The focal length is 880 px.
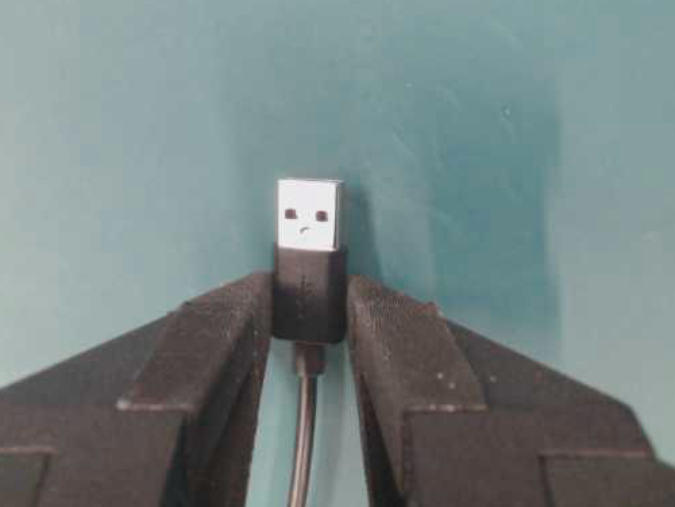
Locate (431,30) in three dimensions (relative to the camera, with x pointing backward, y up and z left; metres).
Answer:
(-0.160, 0.040, -0.017)

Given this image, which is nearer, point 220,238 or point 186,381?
point 186,381

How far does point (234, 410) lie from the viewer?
12.8cm

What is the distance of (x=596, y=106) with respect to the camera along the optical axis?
6.30 inches

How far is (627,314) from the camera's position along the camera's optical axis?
168mm

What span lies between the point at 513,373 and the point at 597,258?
75mm

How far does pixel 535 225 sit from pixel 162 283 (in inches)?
2.87

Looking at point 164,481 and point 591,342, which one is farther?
point 591,342

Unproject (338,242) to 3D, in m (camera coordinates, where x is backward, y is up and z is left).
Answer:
(-0.162, 0.002, 0.000)

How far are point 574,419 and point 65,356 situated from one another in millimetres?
123

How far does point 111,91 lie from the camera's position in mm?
166

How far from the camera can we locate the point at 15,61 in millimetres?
167

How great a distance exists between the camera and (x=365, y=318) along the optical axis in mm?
127

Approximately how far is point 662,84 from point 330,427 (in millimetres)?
90

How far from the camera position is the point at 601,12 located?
0.515 feet

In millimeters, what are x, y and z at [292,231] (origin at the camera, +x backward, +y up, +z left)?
(-162, 4, 8)

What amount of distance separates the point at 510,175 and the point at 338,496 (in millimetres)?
74

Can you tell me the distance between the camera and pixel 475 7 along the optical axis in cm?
15.8

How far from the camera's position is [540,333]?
17.0 centimetres

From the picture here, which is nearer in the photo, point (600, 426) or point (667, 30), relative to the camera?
point (600, 426)
